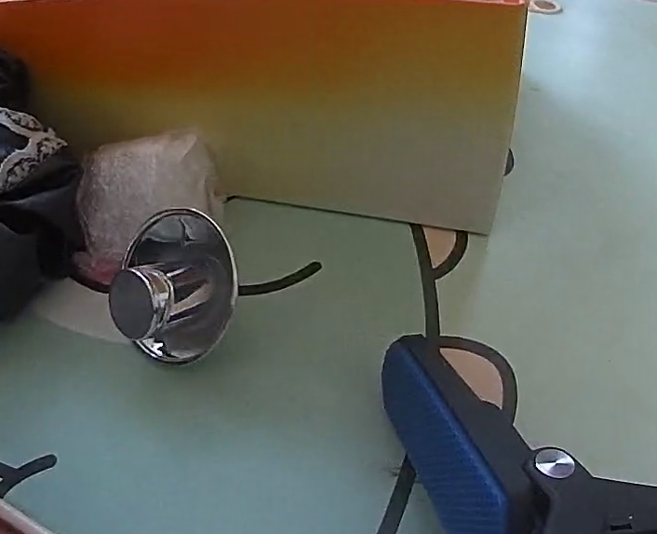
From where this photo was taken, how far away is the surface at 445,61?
roughly 130 millimeters
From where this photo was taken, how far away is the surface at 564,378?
roughly 134 millimeters
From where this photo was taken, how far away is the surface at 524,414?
roughly 127 millimeters
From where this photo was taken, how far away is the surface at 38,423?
roughly 123 millimeters
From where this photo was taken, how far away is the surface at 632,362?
roughly 135 millimeters
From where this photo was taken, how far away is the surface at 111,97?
roughly 158 millimeters
